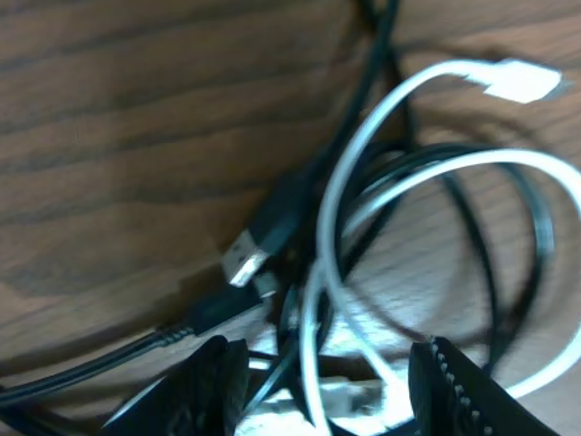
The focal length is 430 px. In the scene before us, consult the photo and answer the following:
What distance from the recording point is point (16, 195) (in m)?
0.123

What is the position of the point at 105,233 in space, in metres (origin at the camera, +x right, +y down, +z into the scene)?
(-0.052, 0.004, 0.125)

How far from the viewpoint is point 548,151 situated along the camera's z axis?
127 millimetres

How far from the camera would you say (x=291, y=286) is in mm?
126

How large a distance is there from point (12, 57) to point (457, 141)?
12.5 cm

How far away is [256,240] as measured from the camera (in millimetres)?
117

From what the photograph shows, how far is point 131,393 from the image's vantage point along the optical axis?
0.434 feet

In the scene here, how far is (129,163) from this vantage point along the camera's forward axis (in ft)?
0.403

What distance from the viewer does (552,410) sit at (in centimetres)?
14.0

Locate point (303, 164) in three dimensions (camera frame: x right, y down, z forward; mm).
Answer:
(4, -15, 124)

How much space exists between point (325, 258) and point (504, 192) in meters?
0.062

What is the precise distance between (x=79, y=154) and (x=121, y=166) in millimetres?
11

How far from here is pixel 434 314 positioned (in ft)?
0.436

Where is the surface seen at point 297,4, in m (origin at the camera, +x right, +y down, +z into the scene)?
(0.002, -0.060, 0.118)

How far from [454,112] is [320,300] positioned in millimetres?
69

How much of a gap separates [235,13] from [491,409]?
0.111 meters

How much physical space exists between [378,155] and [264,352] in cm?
6.9

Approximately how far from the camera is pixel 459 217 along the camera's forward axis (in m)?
0.129
